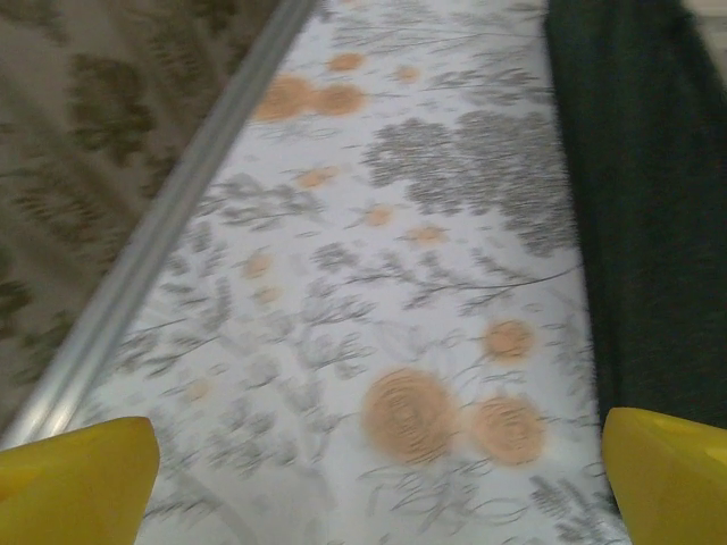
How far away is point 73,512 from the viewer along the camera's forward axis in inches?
2.77

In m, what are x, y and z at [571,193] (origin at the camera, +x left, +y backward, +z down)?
(-0.110, -0.236, -0.043)

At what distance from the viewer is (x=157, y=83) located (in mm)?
308

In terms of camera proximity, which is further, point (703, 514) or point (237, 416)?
point (237, 416)

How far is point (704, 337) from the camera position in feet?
0.584

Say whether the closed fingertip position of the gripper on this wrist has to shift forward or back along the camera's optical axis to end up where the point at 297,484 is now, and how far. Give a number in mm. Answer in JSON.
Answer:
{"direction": "forward", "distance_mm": 84}

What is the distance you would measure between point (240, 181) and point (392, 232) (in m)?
0.099

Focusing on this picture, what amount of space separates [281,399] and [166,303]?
3.21 inches

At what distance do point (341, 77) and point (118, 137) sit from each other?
152mm

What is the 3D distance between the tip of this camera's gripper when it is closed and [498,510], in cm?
10.4

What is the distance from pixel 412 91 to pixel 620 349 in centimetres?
19.7

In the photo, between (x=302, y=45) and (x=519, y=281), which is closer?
(x=519, y=281)

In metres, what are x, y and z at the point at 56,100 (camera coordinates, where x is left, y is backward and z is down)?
(0.171, -0.241, -0.095)

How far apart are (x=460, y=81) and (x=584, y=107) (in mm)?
79

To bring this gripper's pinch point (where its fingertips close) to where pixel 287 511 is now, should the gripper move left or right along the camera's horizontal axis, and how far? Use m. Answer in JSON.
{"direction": "left", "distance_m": 0.033}

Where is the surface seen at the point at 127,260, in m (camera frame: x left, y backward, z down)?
(0.149, -0.274, -0.008)

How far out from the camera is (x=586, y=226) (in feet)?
0.733

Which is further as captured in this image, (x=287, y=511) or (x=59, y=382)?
(x=59, y=382)

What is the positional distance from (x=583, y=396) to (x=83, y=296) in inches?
11.47

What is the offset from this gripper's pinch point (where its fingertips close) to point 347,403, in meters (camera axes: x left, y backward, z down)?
(0.011, -0.099, 0.022)

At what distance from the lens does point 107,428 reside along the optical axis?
0.278 feet

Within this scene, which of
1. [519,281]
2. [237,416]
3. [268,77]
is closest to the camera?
[237,416]

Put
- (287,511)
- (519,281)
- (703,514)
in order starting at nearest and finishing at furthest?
(703,514)
(287,511)
(519,281)

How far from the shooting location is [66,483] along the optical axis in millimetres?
69

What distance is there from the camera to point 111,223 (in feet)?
0.959

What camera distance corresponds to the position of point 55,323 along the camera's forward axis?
26.4 centimetres

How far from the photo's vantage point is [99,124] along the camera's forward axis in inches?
10.62
